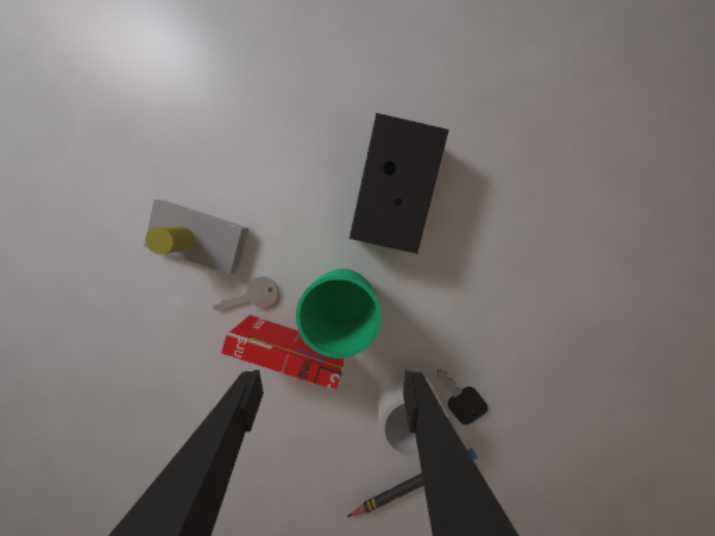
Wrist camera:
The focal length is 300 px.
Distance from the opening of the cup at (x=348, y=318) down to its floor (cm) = 5.4 centimeters
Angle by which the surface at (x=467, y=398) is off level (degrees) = 1 degree
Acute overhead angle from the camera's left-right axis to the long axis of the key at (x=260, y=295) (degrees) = 27 degrees
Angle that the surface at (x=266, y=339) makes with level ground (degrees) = 89 degrees
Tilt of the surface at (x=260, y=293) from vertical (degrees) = 89 degrees
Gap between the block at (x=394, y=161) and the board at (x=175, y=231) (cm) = 7.9 centimeters
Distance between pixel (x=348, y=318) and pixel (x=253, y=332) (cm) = 7.0 centimeters
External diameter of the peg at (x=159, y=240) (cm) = 1.8 centimeters
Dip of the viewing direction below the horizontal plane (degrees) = 81 degrees
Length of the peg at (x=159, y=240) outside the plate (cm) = 2.6 centimeters
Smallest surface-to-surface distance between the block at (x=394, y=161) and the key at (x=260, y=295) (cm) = 7.0 centimeters
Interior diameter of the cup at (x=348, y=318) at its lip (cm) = 4.6 centimeters
